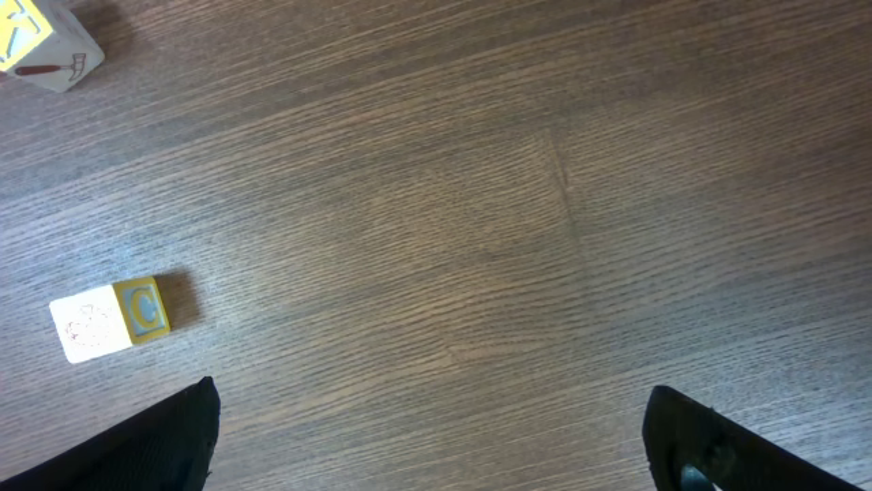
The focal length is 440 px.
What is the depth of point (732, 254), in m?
0.220
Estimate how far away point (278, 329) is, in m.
0.224
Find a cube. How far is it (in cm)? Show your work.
Location: (111, 318)
Endpoints: (100, 286), (119, 349)
Apparent size = sqrt((119 - 100)^2 + (349 - 286)^2) = 66 px
Actual size ≈ 2.9 cm
Depth = focal length * actual size / apparent size = 440 * 2.9 / 66 = 19.3 cm
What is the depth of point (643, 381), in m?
0.223
